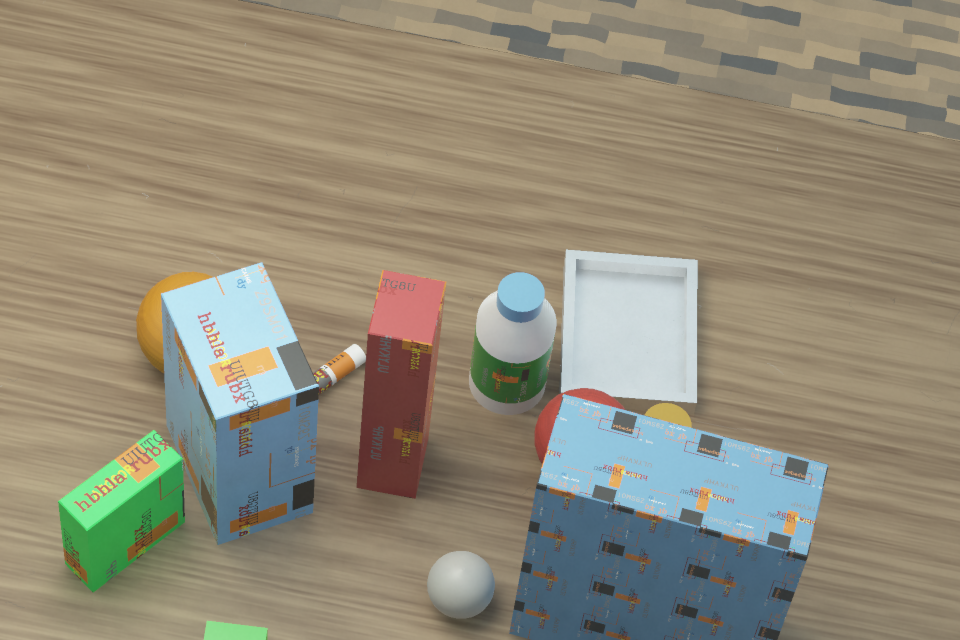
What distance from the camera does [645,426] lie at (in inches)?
64.37

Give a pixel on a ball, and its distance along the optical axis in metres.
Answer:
(461, 584), 1.745 metres

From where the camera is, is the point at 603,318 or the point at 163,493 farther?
the point at 603,318

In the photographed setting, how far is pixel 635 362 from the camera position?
188.6 centimetres

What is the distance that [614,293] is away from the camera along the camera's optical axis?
75.39 inches

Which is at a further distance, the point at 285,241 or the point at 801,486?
the point at 285,241

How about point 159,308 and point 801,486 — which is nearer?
point 801,486

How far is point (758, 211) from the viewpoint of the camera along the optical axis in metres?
1.965

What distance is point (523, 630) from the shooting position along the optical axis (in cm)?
176.4

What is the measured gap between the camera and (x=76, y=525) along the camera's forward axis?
170.7 centimetres

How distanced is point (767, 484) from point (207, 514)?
383mm

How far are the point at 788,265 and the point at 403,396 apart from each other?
356 millimetres

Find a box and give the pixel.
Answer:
(399, 382)

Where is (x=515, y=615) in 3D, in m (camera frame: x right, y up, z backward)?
(0.022, -0.185, -1.750)

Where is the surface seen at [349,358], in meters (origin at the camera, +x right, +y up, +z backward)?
(-0.087, -0.026, -1.859)

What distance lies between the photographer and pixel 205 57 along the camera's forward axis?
6.568 ft

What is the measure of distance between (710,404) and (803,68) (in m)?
1.208

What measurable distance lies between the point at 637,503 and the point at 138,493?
0.319 m

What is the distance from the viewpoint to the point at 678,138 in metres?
1.994
